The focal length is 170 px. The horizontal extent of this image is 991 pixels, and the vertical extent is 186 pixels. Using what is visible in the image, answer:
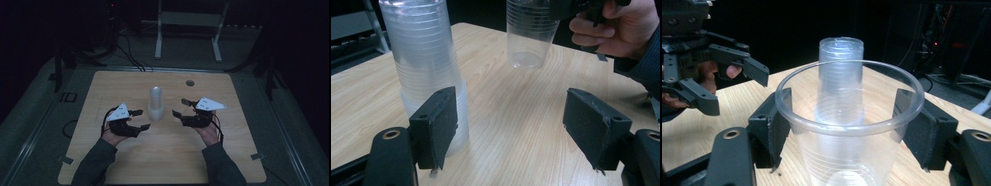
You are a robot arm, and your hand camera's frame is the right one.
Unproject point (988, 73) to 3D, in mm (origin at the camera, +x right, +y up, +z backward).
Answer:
(1548, 192, -1589)

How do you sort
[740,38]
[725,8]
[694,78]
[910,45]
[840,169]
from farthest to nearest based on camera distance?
[910,45], [740,38], [725,8], [694,78], [840,169]

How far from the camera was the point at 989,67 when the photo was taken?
1.57 metres

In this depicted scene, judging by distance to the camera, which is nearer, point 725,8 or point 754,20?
point 725,8

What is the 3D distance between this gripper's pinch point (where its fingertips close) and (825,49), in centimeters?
9.1

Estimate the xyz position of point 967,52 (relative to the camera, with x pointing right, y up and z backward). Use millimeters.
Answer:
(1105, 322, -1305)

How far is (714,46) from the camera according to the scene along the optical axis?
0.21m

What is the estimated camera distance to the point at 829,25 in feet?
4.12

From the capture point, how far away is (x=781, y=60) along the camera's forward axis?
1077mm

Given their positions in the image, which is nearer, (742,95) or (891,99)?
(891,99)

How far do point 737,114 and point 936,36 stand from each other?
1972 mm

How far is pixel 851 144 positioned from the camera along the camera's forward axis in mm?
61

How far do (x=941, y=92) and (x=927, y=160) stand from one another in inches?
68.90

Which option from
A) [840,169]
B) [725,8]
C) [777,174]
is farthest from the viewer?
[725,8]

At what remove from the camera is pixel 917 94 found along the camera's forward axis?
73 millimetres

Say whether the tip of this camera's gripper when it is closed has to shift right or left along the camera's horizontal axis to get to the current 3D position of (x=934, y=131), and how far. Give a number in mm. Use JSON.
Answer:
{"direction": "right", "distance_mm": 35}

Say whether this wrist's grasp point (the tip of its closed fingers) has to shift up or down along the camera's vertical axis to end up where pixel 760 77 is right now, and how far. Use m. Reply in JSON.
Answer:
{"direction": "up", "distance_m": 0.028}

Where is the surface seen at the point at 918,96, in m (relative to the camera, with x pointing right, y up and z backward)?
(0.039, -0.001, -0.071)

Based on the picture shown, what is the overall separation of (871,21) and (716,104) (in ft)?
4.67

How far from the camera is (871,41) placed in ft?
4.68

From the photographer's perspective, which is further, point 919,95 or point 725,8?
point 725,8

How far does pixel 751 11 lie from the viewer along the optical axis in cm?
85.2

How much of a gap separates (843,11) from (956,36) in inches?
42.25

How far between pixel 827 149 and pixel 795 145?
0.25m

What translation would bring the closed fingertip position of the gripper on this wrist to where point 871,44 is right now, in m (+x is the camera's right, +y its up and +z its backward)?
(0.386, 0.428, -1.328)

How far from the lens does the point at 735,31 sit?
83.7 cm

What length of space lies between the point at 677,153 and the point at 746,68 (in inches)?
8.42
